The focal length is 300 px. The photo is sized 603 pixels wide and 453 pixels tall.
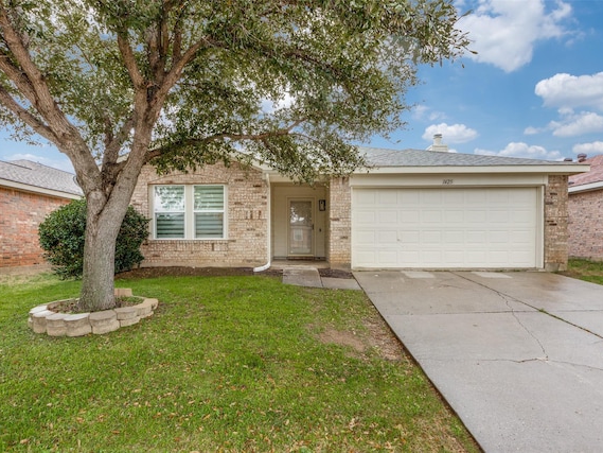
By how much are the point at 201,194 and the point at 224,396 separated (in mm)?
7218

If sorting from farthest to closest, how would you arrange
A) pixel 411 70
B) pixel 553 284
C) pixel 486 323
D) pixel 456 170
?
1. pixel 456 170
2. pixel 553 284
3. pixel 411 70
4. pixel 486 323

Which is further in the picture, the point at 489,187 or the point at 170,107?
the point at 489,187

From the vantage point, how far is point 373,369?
9.85 feet

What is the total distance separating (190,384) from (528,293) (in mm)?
6399

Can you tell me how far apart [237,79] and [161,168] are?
2.19 m

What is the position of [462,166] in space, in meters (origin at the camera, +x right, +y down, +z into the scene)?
(4.36, -1.64, 8.24)

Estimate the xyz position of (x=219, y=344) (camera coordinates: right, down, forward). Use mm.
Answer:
(-937, 1345, 3402)

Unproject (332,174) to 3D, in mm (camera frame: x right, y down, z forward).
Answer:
(768, -1316, 7619)

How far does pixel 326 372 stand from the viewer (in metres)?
2.89

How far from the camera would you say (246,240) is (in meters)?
8.77

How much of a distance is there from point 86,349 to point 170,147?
316 cm

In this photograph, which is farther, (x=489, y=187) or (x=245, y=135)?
(x=489, y=187)

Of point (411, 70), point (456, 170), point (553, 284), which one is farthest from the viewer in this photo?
point (456, 170)

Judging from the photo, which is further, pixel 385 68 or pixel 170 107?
pixel 170 107

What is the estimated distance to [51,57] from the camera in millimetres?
5190

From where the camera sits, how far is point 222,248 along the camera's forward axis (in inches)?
347

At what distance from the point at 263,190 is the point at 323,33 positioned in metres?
5.07

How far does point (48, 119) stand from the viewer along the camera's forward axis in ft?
12.5

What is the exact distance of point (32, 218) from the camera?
31.8 feet

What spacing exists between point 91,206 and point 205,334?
7.84ft

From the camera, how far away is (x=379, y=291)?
617cm

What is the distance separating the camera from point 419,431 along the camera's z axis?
214 centimetres
